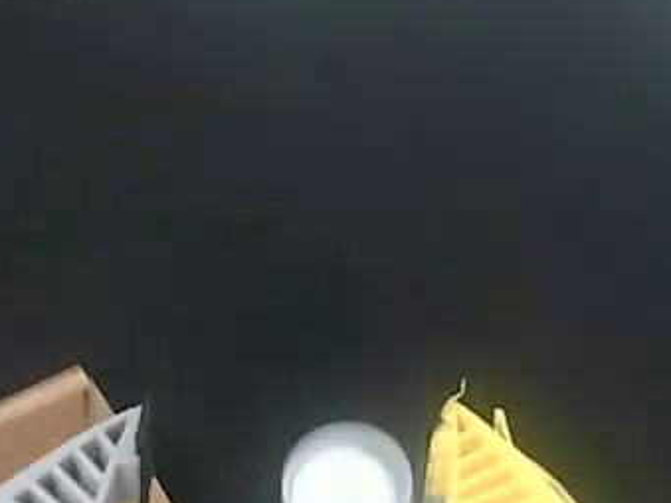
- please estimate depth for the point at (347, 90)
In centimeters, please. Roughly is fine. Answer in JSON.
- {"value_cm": 51}
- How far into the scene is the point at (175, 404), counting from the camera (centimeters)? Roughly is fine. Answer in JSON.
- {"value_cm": 38}
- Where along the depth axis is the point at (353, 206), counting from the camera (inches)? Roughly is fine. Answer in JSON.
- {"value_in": 18}
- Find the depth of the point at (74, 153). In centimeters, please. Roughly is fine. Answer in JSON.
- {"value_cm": 44}
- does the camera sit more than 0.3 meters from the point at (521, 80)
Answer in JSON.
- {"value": true}
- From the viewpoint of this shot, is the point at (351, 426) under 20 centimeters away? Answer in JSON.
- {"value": false}
